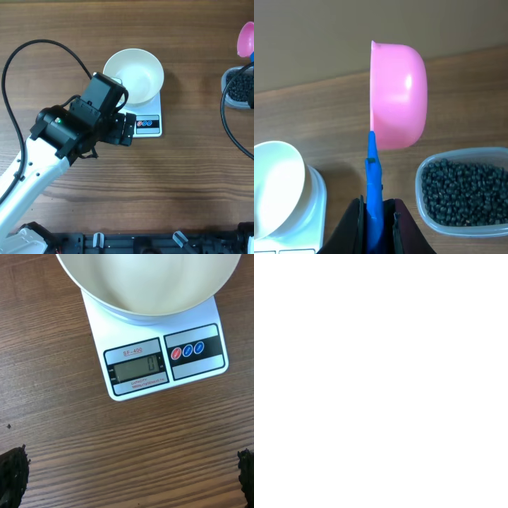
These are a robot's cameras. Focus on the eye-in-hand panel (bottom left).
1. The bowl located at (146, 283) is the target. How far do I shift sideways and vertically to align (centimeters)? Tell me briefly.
About 0.8 centimeters right and 5.8 centimeters up.
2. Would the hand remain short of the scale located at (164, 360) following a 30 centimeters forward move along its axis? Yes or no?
no
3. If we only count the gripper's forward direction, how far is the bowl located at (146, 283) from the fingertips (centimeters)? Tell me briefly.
Around 20.5 centimeters to go.
